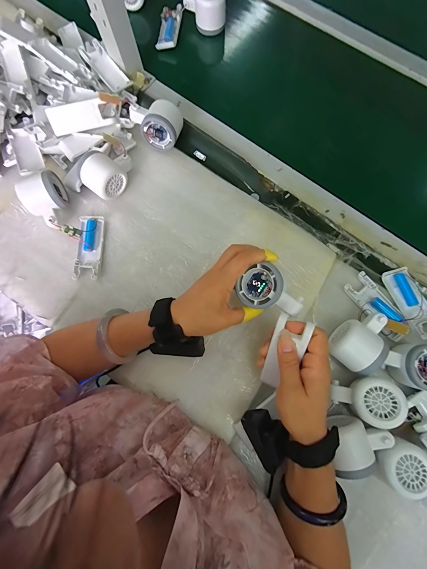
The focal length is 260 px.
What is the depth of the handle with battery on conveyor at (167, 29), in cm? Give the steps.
Endpoints: (178, 3), (169, 49)
Physical size ≈ 9.4 cm
Apparent size = √((178 - 169)² + (49 - 3)²) = 47 px
Depth = focal length · physical size / apparent size = 260 · 9.4 / 47 = 52.0 cm
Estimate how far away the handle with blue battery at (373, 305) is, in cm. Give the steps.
Endpoints: (347, 284), (400, 340)
Physical size ≈ 11.3 cm
Apparent size = √((400 - 347)² + (340 - 284)²) = 77 px
Depth = focal length · physical size / apparent size = 260 · 11.3 / 77 = 38.2 cm
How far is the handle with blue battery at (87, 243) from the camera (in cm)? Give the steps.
Endpoints: (100, 216), (92, 278)
Physical size ≈ 9.8 cm
Apparent size = √((100 - 92)² + (278 - 216)²) = 63 px
Depth = focal length · physical size / apparent size = 260 · 9.8 / 63 = 40.4 cm
